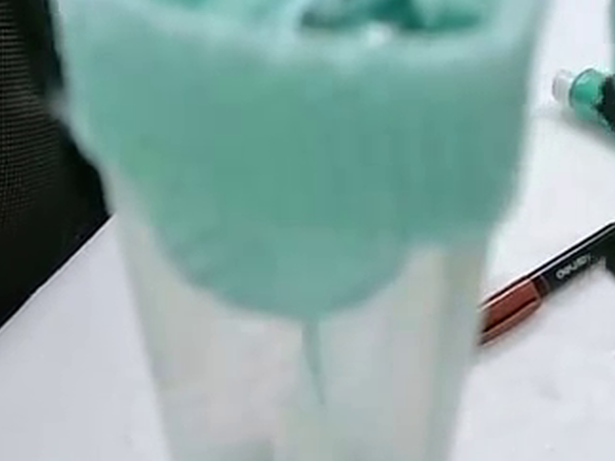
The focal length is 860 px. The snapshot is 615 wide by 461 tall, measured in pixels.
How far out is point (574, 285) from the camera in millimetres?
330

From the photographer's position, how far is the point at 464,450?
30.6 cm

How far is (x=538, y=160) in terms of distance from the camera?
0.385m

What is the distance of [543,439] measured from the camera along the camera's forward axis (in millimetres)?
294
